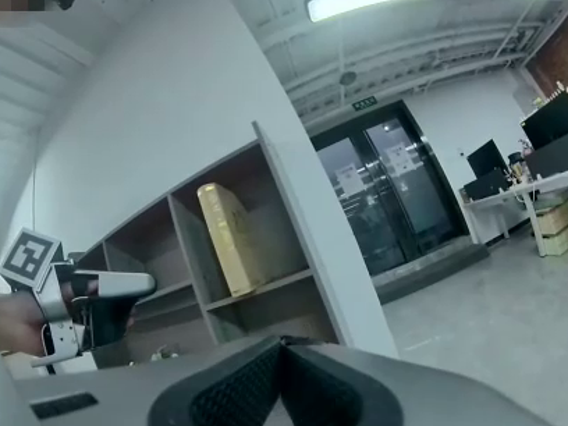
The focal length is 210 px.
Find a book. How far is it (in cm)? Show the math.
Position in the image: (226, 213)
Endpoints: (215, 184), (250, 290)
Span in pixels = √((250 - 215)² + (290 - 184)²) = 112 px
Actual span ≈ 22.0 cm
Depth = focal length × actual span / span in pixels = 210 × 22.0 / 112 = 41.2 cm
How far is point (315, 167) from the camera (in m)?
0.522
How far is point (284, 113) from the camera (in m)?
0.551
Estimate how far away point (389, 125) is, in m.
3.007
